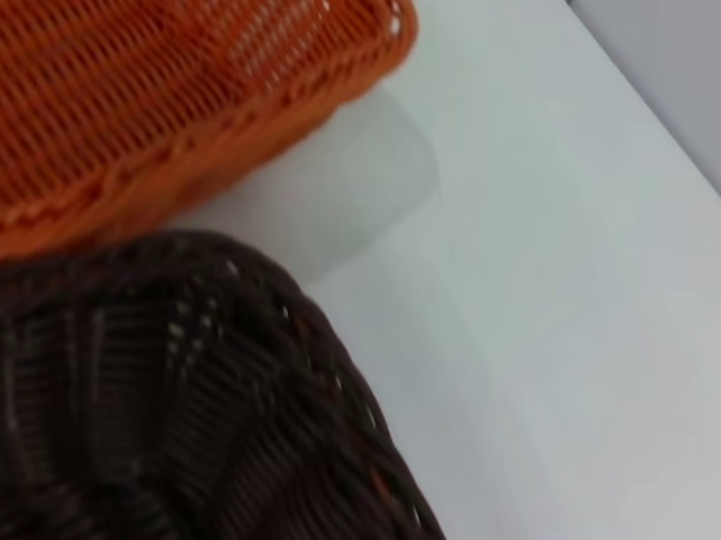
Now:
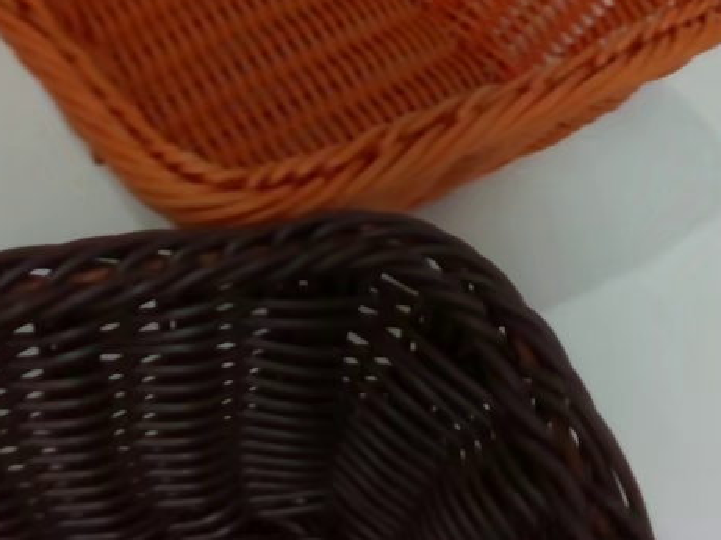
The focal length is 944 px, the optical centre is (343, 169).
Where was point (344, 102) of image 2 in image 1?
[95, 129]
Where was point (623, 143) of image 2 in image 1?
[350, 143]
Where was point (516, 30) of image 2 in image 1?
[250, 54]
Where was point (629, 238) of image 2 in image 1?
[353, 226]
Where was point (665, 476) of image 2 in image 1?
hidden
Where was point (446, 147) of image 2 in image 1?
[161, 180]
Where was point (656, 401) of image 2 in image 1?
[371, 361]
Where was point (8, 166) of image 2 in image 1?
out of view
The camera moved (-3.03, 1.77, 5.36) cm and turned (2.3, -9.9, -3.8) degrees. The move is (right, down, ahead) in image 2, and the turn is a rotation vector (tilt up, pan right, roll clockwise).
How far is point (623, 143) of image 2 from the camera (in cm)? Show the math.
Match in image 1: (350, 143)
Lens distortion: small
With the camera's turn undone = (350, 143) rotated by (-2.3, 9.9, 3.8) degrees = (515, 187)
Shift in x = 515 - 623 = -108 px
Pixels from centre = 515 - 343 = 172 px
Depth = (focal length · move right - pixels from centre · move ahead) / shift = (944 · (-3.03) - 172 · 5.36) / (-108) = (-2860.32 - 921.92) / (-108) = -3782.24 / (-108) = 35.0 cm
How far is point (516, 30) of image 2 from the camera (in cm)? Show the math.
Match in image 1: (250, 54)
Lens distortion: small
With the camera's turn undone = (250, 54) rotated by (-2.3, 9.9, 3.8) degrees = (420, 92)
Shift in x = 420 - 516 = -96 px
Pixels from centre = 420 - 343 = 77 px
Depth = (focal length · move right - pixels from centre · move ahead) / shift = (944 · (-3.03) - 77 · 5.36) / (-96) = (-2860.32 - 412.72) / (-96) = -3273.04 / (-96) = 34.1 cm
